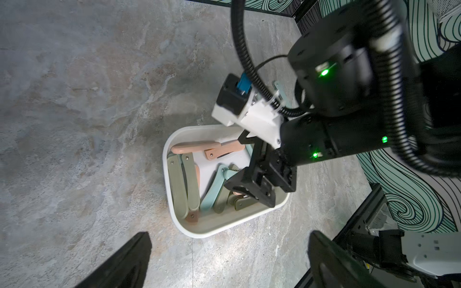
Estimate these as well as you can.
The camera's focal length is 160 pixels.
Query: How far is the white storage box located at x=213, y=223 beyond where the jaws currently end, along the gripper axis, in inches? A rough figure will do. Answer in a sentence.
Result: Measured along the approach axis, the fingertips are short of the white storage box by 5 in.
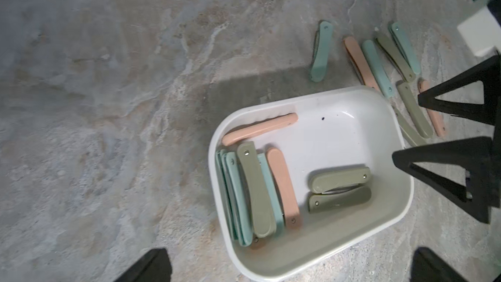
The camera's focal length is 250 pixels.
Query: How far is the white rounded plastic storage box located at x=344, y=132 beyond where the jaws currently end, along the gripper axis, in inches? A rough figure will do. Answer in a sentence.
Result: Measured along the approach axis, the fingertips are short of the white rounded plastic storage box by 10 in.
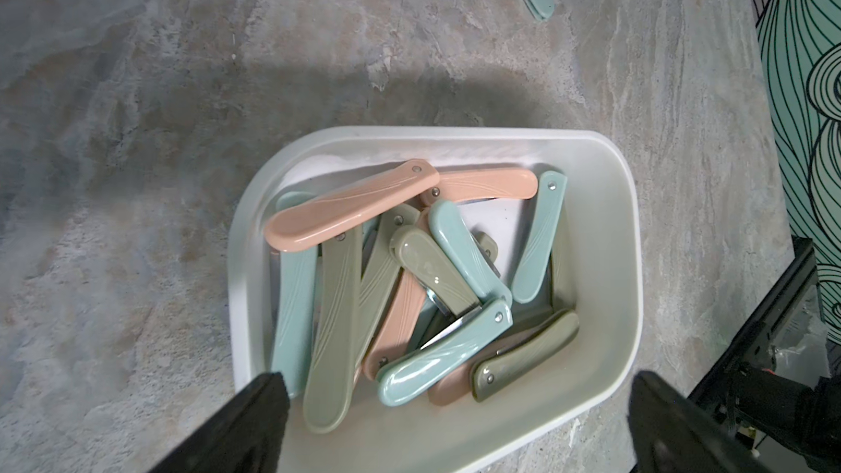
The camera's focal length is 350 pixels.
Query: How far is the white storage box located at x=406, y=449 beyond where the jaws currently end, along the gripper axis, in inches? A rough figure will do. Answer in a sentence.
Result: Measured along the approach axis, the fingertips are short of the white storage box by 2 in.
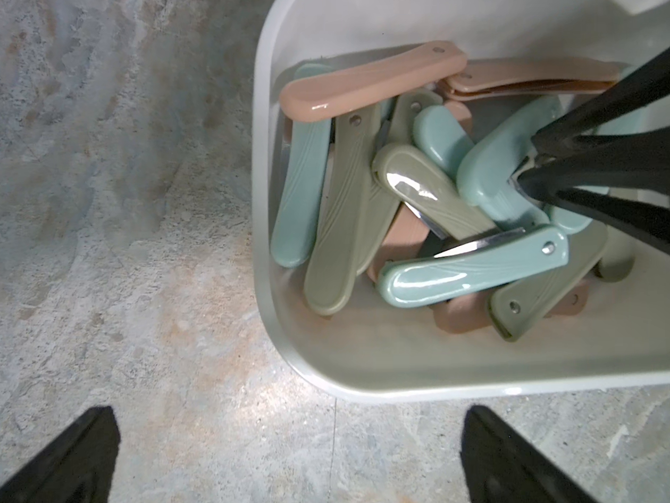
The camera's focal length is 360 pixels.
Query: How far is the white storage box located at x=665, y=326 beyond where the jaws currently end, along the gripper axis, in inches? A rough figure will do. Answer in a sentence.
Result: Measured along the approach axis, the fingertips are short of the white storage box by 3 in.
